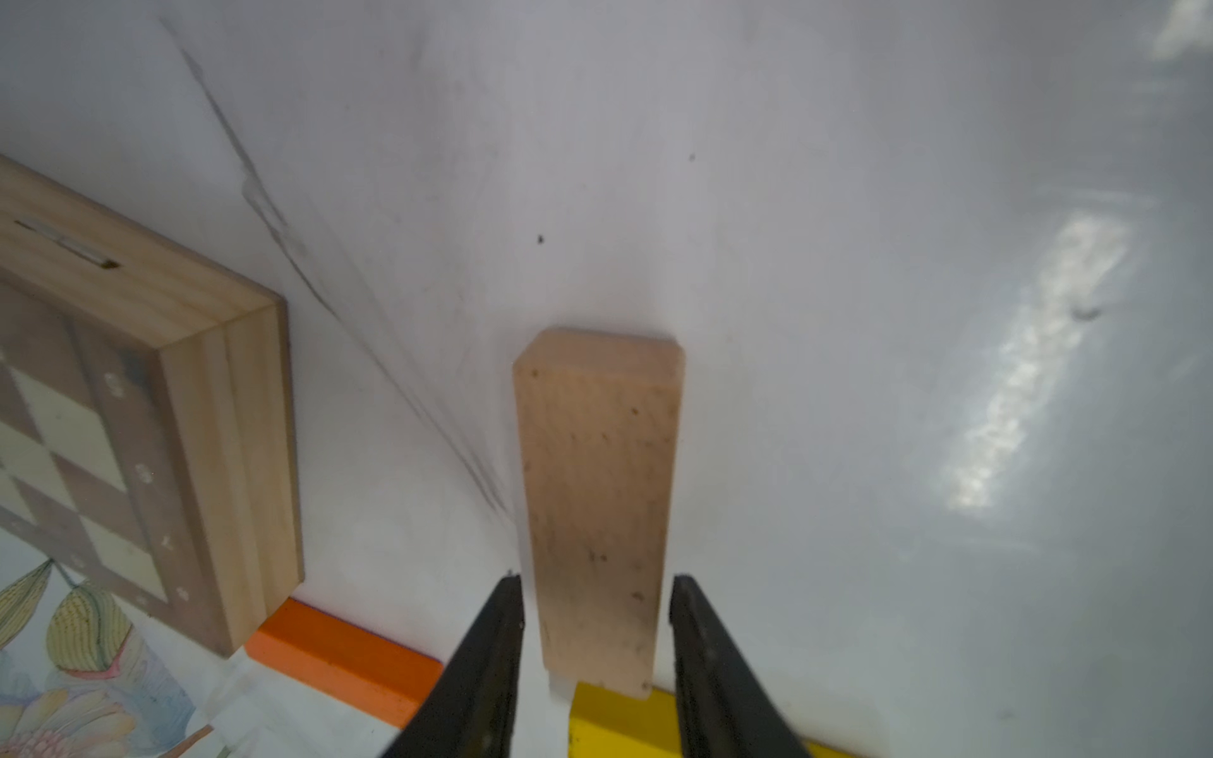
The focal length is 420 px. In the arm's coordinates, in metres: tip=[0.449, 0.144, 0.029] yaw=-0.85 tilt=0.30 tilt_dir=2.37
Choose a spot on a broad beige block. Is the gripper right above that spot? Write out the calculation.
Broad beige block: at (596, 385)
Where the gripper would land: (594, 605)
Offset right in the picture ≈ 0.001 m
Offset up in the picture ≈ 0.054 m
Picture right, in the arm's axes = (cos(yaw), sin(yaw)) = (cos(-0.85), sin(-0.85)) = (0.660, -0.751)
Picture up, in the arm's axes = (-sin(yaw), cos(yaw)) = (0.751, 0.660)
Move = offset right × picture right + offset up × picture up = 0.001 × (0.660, -0.751) + 0.054 × (0.751, 0.660) = (0.041, 0.035) m
New position = tip + move = (0.449, 0.144) + (0.041, 0.035) = (0.490, 0.179) m
Distance to move = √(0.041² + 0.035²) = 0.054 m
Lined up (within 0.02 m)? 0.054 ≥ 0.02, so no
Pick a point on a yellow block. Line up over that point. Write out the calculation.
Yellow block: at (616, 727)
Where the gripper would land: (594, 605)
Offset right in the picture ≈ 0.006 m
Offset up in the picture ≈ -0.053 m
Picture right, in the arm's axes = (cos(yaw), sin(yaw)) = (cos(-0.85), sin(-0.85)) = (0.660, -0.751)
Picture up, in the arm's axes = (-sin(yaw), cos(yaw)) = (0.751, 0.660)
Move = offset right × picture right + offset up × picture up = 0.006 × (0.660, -0.751) + (-0.053) × (0.751, 0.660) = (-0.036, -0.039) m
New position = tip + move = (0.449, 0.144) + (-0.036, -0.039) = (0.413, 0.105) m
Distance to move = √((-0.036)² + (-0.039)²) = 0.053 m
Lined up before moving (within 0.02 m)? 0.053 ≥ 0.02, so no
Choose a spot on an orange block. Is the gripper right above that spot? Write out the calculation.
Orange block: at (381, 677)
Where the gripper would land: (594, 605)
Offset right in the picture ≈ -0.083 m
Offset up in the picture ≈ -0.079 m
Picture right, in the arm's axes = (cos(yaw), sin(yaw)) = (cos(-0.85), sin(-0.85)) = (0.660, -0.751)
Picture up, in the arm's axes = (-sin(yaw), cos(yaw)) = (0.751, 0.660)
Move = offset right × picture right + offset up × picture up = -0.083 × (0.660, -0.751) + (-0.079) × (0.751, 0.660) = (-0.114, 0.010) m
New position = tip + move = (0.449, 0.144) + (-0.114, 0.010) = (0.335, 0.154) m
Distance to move = √((-0.114)² + 0.010²) = 0.114 m
Lined up (within 0.02 m)? 0.114 ≥ 0.02, so no
